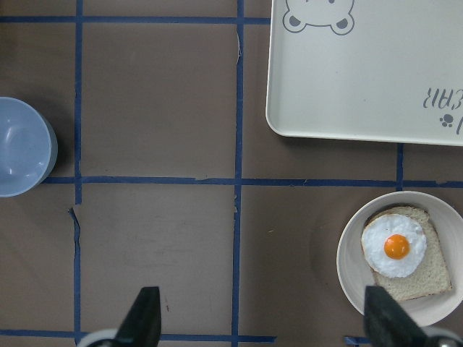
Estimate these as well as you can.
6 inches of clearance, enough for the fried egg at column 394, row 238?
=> yep
